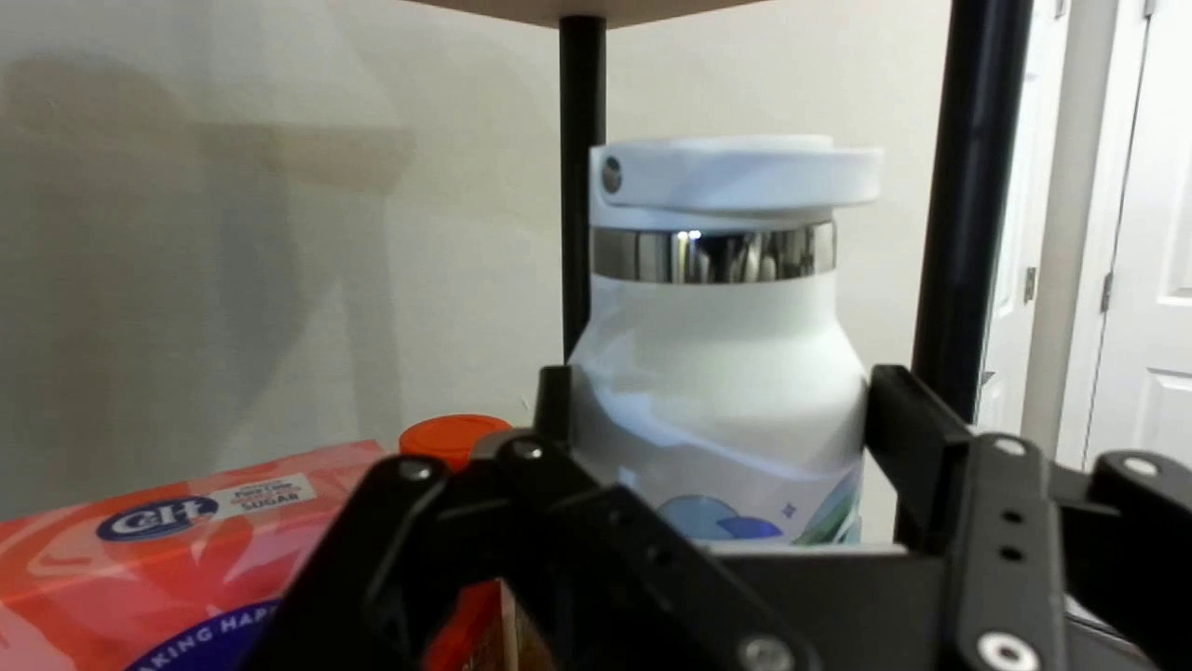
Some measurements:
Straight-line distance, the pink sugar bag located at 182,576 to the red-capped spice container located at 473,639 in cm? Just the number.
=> 13.1
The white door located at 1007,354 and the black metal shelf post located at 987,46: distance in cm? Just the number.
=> 191.1
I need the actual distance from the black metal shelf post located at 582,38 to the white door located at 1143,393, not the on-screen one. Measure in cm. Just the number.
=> 217.1
